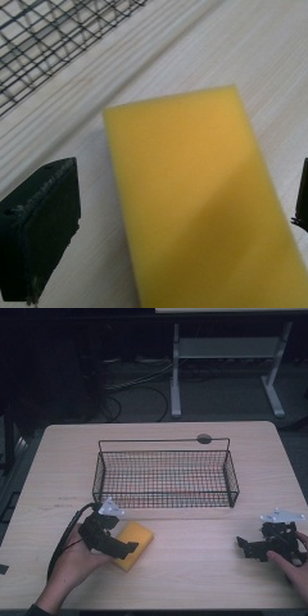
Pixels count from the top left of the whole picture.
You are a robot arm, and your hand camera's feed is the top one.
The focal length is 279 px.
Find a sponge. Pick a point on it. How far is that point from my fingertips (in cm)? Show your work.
Where the fingertips would meet: at (189, 169), depth ≈ 11.2 cm
Sponge: at (206, 198), depth ≈ 12.3 cm
Ahead = object depth − fingertip depth = 12.3 − 11.2 = 1.1 cm
Right of the fingertips ≈ 0.8 cm
Down from the fingertips ≈ 1.3 cm
Straight-line distance = √(ahead² + right² + down²) = √(1.1² + 0.8² + 1.3²) = 1.9 cm
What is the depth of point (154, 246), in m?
0.115
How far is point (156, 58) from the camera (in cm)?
17.9
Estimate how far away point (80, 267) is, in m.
0.137
